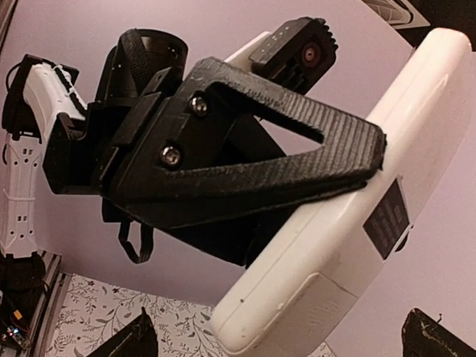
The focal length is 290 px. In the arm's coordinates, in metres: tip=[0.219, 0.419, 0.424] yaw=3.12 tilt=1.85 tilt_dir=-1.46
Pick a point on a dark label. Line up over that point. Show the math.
Dark label: pixel (387, 223)
Where the gripper would land: (279, 332)
Offset right in the picture ≈ 0.010 m
Offset up in the picture ≈ -0.011 m (measured in the arm's xy plane; from this camera angle, the point appears above the landing spot)
Picture right, in the arm's axes = (cos(yaw), sin(yaw)) = (cos(3.12), sin(3.12)) = (-1.000, 0.022)
Picture up, in the arm's axes = (-sin(yaw), cos(yaw)) = (-0.022, -1.000)
Move = offset right · picture right + offset up · picture up = 0.010 · (-1.000, 0.022) + (-0.011) · (-0.022, -1.000) = (-0.010, 0.011) m
Goal = tip + move = (0.219, 0.419) + (-0.010, 0.011) = (0.209, 0.430) m
Distance to move = √((-0.010)² + 0.011²) = 0.015 m
Lined up to begin with (within 0.02 m)? 0.015 < 0.02, so yes
